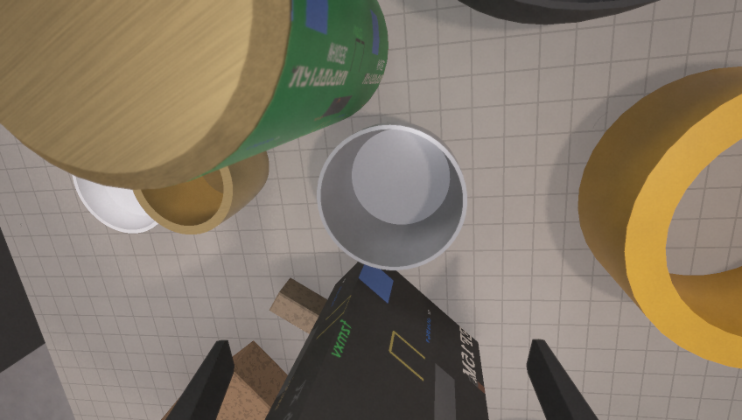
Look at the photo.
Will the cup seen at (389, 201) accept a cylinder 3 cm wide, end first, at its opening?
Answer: Yes
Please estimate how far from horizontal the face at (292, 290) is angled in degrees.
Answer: 90°
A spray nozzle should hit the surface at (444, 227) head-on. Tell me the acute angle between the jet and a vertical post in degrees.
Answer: 86°
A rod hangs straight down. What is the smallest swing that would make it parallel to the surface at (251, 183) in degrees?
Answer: 2°
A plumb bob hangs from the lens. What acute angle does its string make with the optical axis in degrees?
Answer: 20°
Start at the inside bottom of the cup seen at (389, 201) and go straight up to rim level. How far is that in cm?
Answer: 4 cm
